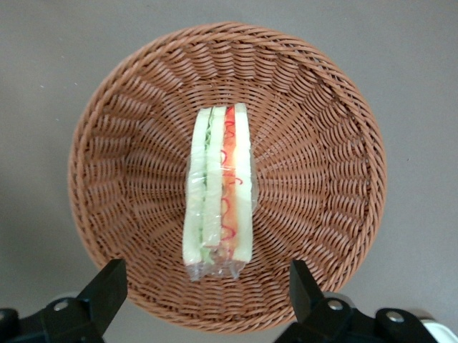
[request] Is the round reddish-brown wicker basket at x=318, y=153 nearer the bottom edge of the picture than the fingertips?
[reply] no
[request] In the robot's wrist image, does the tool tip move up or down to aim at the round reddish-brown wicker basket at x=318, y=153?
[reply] up
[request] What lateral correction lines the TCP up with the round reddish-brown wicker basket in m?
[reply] right: 0.105 m
